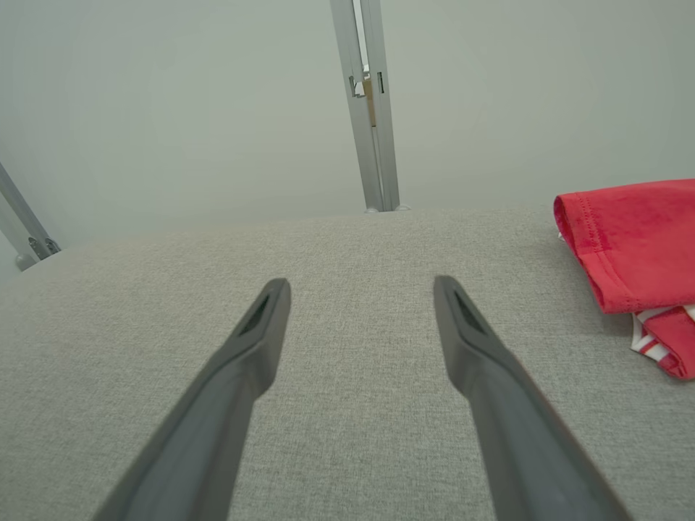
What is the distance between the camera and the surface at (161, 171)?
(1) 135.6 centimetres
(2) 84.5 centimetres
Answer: (2) 84.5 centimetres
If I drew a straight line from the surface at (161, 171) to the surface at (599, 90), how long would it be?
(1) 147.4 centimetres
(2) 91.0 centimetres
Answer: (2) 91.0 centimetres
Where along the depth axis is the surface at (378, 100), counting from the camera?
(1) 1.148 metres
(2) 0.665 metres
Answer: (2) 0.665 metres
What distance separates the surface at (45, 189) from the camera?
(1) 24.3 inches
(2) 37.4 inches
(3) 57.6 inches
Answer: (2) 37.4 inches
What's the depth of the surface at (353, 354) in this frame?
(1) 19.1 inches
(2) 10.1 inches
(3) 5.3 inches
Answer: (2) 10.1 inches
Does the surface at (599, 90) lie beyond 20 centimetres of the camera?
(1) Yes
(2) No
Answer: (1) Yes
